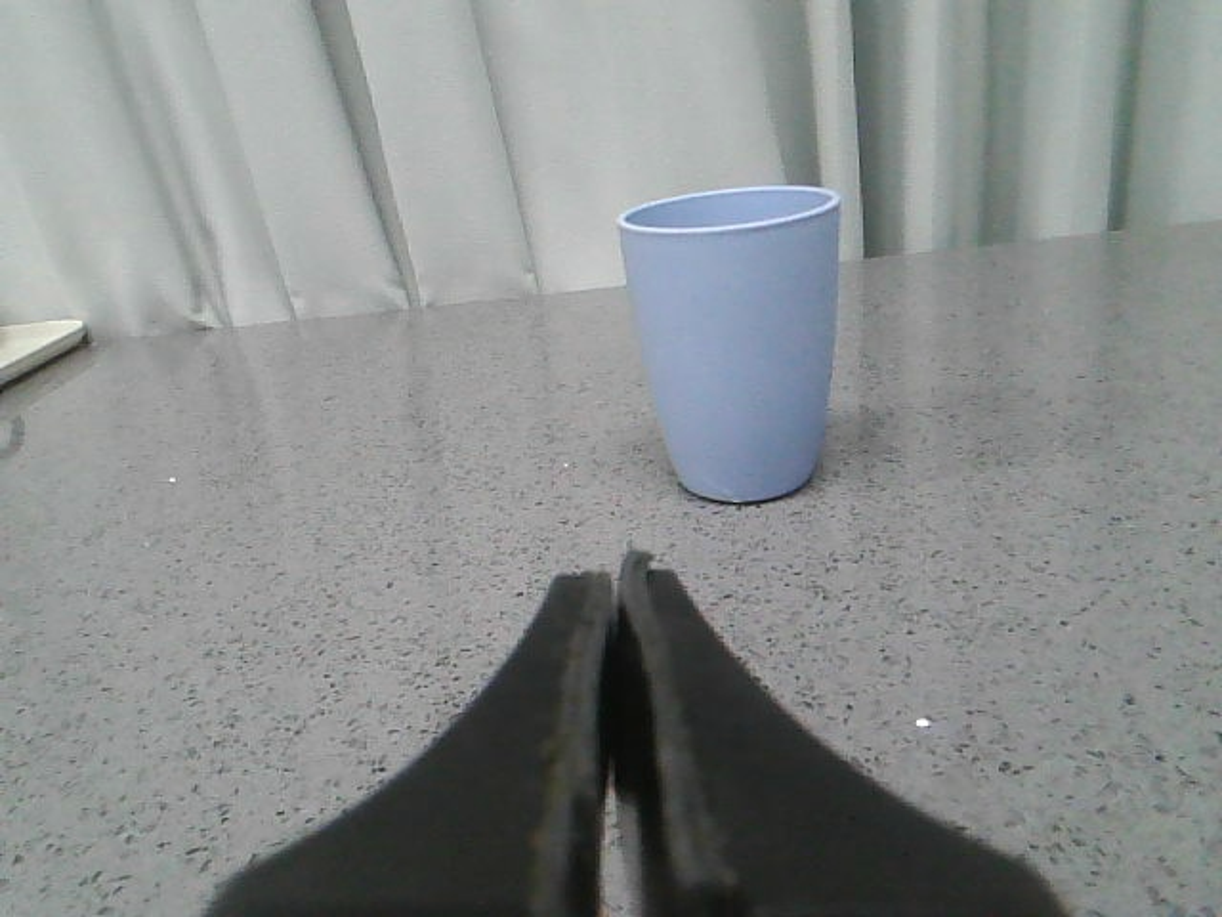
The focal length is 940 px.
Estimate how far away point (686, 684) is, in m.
0.083
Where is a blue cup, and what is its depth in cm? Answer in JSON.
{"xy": [732, 268], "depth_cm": 30.1}
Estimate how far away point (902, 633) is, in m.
0.266
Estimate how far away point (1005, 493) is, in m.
0.335
